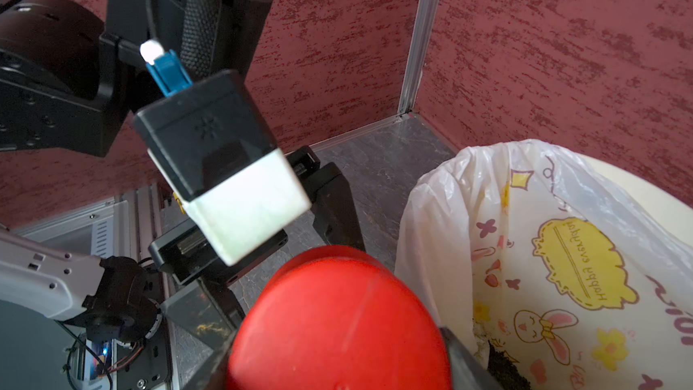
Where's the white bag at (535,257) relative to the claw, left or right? Hmm, right.
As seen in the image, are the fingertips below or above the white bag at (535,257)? In the image, the fingertips are below the white bag at (535,257).
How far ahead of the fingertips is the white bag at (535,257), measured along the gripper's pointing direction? Roughly 0.180 metres ahead of the tips.
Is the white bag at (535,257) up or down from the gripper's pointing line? You'd move down.
